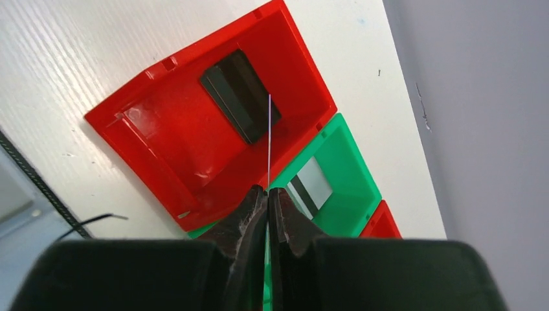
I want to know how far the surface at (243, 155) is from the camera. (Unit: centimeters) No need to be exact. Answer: 30 cm
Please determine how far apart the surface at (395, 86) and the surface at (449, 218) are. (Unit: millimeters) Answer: 330 mm
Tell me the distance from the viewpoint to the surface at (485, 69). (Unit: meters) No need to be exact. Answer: 0.44 m
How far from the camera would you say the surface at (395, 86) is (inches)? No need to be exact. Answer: 19 in
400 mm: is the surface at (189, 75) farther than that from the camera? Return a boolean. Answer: false
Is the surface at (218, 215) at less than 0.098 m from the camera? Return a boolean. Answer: false
